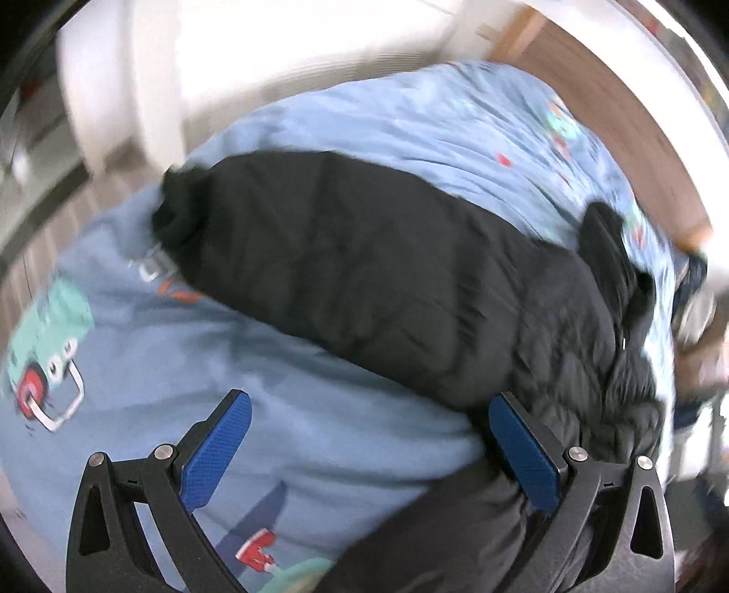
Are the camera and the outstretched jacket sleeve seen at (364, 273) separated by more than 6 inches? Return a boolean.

True

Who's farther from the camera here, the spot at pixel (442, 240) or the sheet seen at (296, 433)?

The spot at pixel (442, 240).

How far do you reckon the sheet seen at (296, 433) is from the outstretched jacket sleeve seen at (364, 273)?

5.3 inches.

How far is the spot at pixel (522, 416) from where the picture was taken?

3.3 inches.

